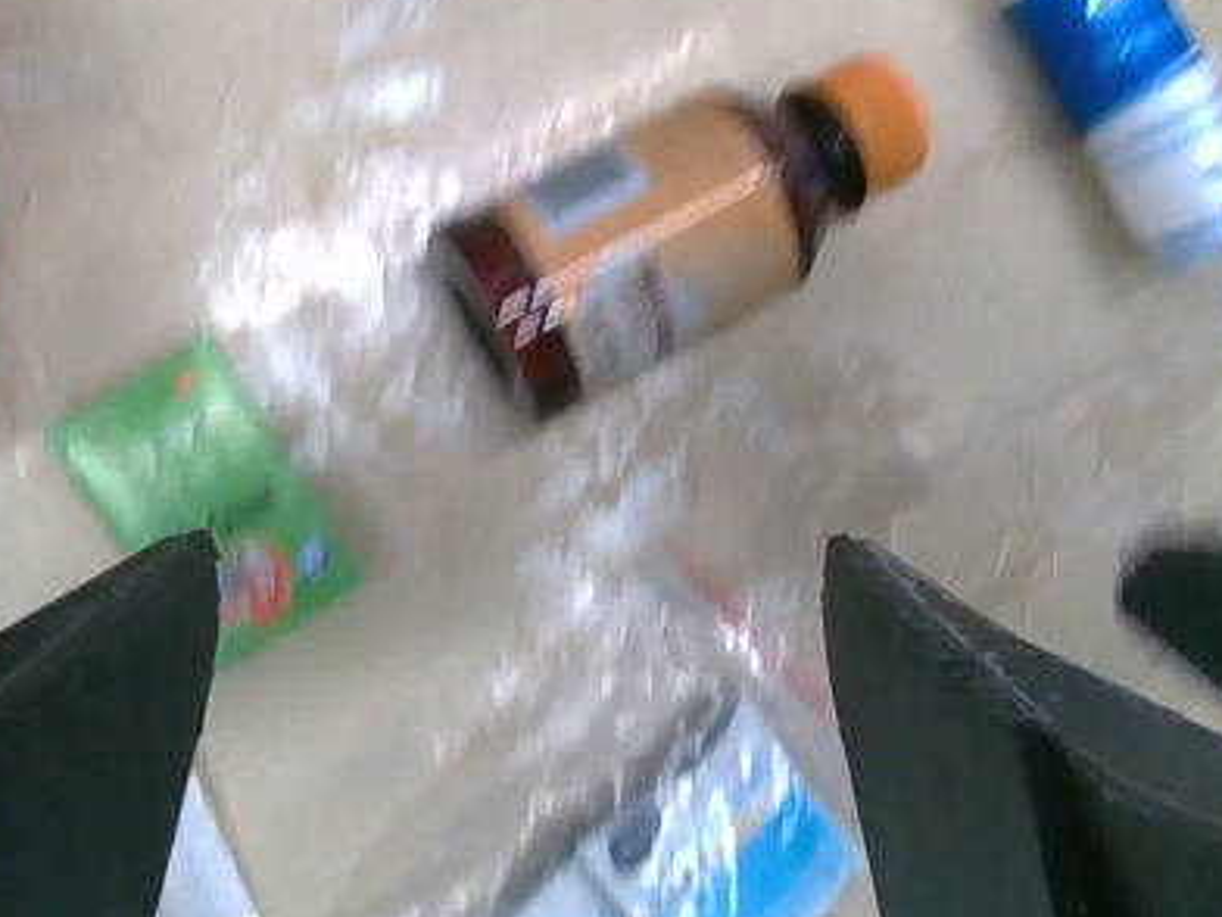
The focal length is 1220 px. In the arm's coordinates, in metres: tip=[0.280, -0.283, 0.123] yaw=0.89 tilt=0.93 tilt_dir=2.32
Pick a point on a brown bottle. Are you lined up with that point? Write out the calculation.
Brown bottle: at (693, 219)
Going straight down, the gripper lands at: (435, 519)
Error right in the picture: about 0.042 m
Error up in the picture: about 0.056 m
Picture right, in the arm's axes = (cos(yaw), sin(yaw)) = (cos(0.89), sin(0.89)) = (0.629, 0.777)
Picture up, in the arm's axes = (-sin(yaw), cos(yaw)) = (-0.777, 0.629)
Move = error right * picture right + error up * picture up = 0.042 * (0.629, 0.777) + 0.056 * (-0.777, 0.629) = (-0.017, 0.068) m
New position = tip + move = (0.280, -0.283) + (-0.017, 0.068) = (0.263, -0.215) m
Distance to move = sqrt((-0.017)^2 + 0.068^2) = 0.070 m
Lined up (within 0.02 m)? 0.070 >= 0.02, so no
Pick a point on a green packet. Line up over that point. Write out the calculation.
Green packet: at (173, 453)
Going straight down, the gripper lands at: (435, 519)
Error right in the picture: about -0.051 m
Error up in the picture: about 0.012 m
Picture right, in the arm's axes = (cos(yaw), sin(yaw)) = (cos(0.89), sin(0.89)) = (0.629, 0.777)
Picture up, in the arm's axes = (-sin(yaw), cos(yaw)) = (-0.777, 0.629)
Move = error right * picture right + error up * picture up = -0.051 * (0.629, 0.777) + 0.012 * (-0.777, 0.629) = (-0.041, -0.032) m
New position = tip + move = (0.280, -0.283) + (-0.041, -0.032) = (0.239, -0.315) m
Distance to move = sqrt((-0.041)^2 + (-0.032)^2) = 0.052 m
Lined up before moving (within 0.02 m)? 0.052 >= 0.02, so no
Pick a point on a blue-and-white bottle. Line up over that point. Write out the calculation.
Blue-and-white bottle: at (1142, 95)
Going straight down, the gripper lands at: (435, 519)
Error right in the picture: about 0.150 m
Error up in the picture: about 0.092 m
Picture right, in the arm's axes = (cos(yaw), sin(yaw)) = (cos(0.89), sin(0.89)) = (0.629, 0.777)
Picture up, in the arm's axes = (-sin(yaw), cos(yaw)) = (-0.777, 0.629)
Move = error right * picture right + error up * picture up = 0.150 * (0.629, 0.777) + 0.092 * (-0.777, 0.629) = (0.023, 0.174) m
New position = tip + move = (0.280, -0.283) + (0.023, 0.174) = (0.303, -0.109) m
Distance to move = sqrt(0.023^2 + 0.174^2) = 0.176 m
Lined up before moving (within 0.02 m)? 0.176 >= 0.02, so no
